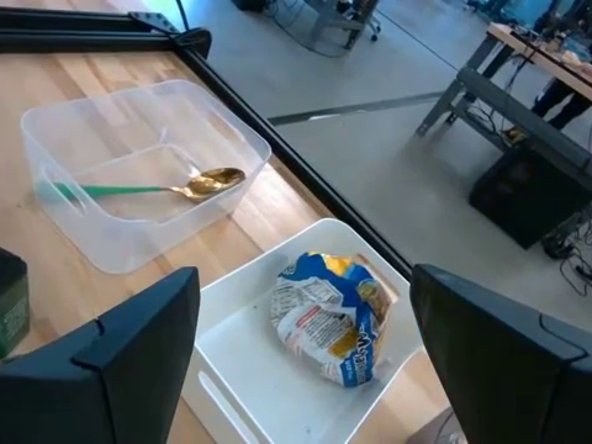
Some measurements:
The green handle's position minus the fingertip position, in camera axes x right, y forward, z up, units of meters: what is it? -0.182, 0.289, 0.047
